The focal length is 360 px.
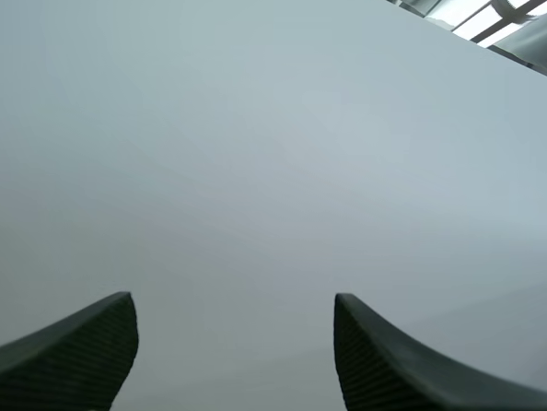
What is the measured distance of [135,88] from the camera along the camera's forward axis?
1.167ft

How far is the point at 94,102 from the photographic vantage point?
35.7cm

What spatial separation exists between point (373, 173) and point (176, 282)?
23.5 centimetres

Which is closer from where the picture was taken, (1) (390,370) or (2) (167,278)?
(1) (390,370)

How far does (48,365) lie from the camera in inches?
2.92

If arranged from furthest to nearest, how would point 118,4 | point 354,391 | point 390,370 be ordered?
point 118,4 → point 354,391 → point 390,370

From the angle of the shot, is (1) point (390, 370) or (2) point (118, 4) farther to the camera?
(2) point (118, 4)

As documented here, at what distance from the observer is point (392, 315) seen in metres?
0.39

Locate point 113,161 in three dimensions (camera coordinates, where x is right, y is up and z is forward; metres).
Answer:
(-0.162, 0.044, 0.362)

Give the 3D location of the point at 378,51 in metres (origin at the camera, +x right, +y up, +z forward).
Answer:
(0.105, 0.154, 0.357)

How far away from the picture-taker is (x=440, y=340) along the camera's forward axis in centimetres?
38.9

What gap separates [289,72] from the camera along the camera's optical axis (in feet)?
1.17

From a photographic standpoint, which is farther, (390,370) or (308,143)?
(308,143)

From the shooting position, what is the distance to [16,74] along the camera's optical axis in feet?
1.16

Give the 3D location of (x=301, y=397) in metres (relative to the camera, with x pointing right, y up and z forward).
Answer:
(0.031, -0.215, 0.393)

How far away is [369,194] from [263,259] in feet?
0.42

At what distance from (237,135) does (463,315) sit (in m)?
0.31

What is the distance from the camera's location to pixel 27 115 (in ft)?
1.17

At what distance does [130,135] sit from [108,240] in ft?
0.36

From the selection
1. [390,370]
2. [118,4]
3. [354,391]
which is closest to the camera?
[390,370]

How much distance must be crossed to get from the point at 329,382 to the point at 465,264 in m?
0.20

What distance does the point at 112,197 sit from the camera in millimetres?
365

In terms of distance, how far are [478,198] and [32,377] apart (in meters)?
0.40
